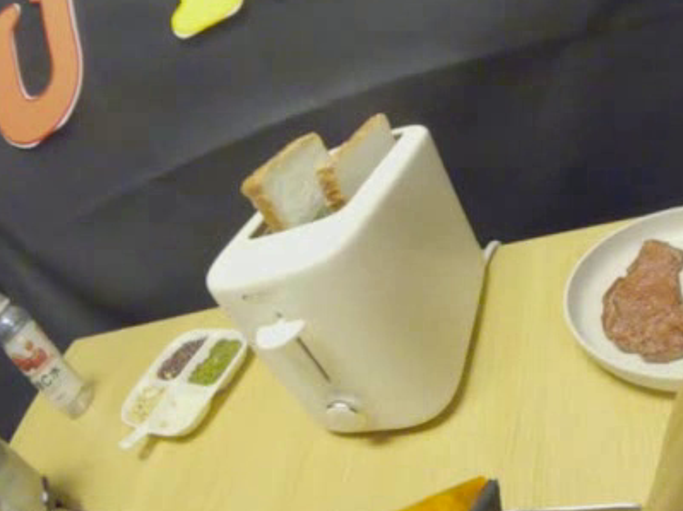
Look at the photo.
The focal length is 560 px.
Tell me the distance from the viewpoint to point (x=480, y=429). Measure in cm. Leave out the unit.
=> 34.0
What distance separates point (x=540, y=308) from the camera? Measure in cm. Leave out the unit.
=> 42.1
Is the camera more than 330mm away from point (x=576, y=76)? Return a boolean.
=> true
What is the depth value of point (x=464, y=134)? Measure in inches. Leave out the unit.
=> 24.1
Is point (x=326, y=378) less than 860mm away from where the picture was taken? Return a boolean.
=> true
